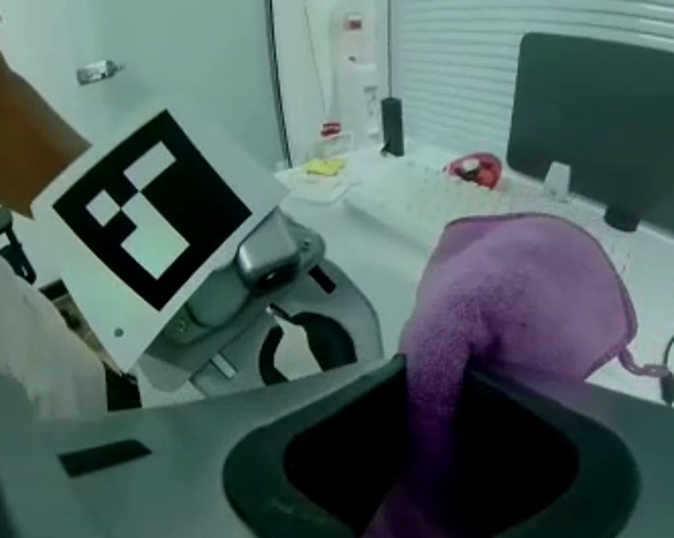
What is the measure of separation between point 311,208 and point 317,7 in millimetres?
1644

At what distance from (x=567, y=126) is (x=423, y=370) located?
0.458 metres

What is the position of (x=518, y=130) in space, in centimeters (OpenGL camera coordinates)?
(29.7, 22.8, -41.2)

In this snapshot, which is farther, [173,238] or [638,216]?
[638,216]

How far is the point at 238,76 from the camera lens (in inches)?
53.25

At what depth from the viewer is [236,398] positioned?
0.082 m

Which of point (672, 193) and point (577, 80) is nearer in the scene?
point (672, 193)

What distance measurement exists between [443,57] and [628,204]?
468 millimetres

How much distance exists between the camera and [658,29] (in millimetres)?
174

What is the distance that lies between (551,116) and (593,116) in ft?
0.230

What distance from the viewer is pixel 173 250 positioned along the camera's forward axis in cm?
11.4

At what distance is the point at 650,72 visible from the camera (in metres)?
0.193

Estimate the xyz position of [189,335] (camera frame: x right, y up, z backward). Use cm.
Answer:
(-6.4, -3.0, -13.7)

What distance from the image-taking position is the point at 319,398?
3.32 inches

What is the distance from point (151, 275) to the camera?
0.111 m

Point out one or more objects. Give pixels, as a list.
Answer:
- purple terry cloth [520,297]

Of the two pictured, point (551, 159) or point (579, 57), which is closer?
point (579, 57)

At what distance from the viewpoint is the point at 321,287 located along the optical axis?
16.8cm
